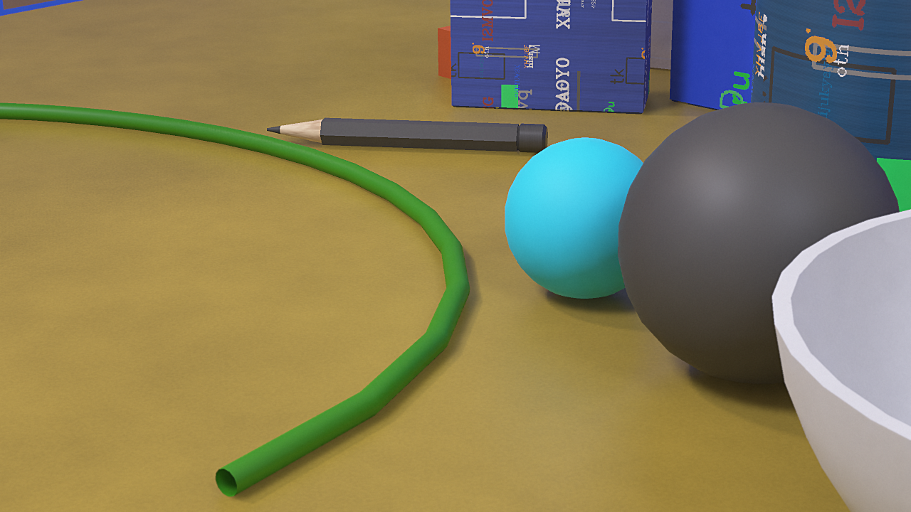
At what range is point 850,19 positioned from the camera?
14.88 inches

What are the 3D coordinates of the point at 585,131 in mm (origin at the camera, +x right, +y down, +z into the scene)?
(45, -43, 526)

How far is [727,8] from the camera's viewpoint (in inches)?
21.01

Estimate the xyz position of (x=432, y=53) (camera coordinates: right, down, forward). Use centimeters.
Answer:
(-1.0, -8.5, 64.0)

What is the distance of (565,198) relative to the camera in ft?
1.18

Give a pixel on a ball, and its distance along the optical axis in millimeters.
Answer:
(571, 216), 360 millimeters

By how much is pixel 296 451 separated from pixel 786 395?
0.11 meters

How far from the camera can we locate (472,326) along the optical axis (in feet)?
1.20

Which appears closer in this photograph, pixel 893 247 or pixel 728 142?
pixel 893 247

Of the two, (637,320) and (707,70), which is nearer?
(637,320)

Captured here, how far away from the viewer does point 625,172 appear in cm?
36.5

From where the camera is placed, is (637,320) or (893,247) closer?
(893,247)

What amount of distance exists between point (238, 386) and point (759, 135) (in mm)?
125

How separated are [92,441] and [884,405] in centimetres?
15.7

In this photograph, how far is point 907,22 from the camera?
372mm

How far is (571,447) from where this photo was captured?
308mm

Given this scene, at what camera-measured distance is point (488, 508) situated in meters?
0.29

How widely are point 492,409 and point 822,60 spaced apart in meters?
0.13
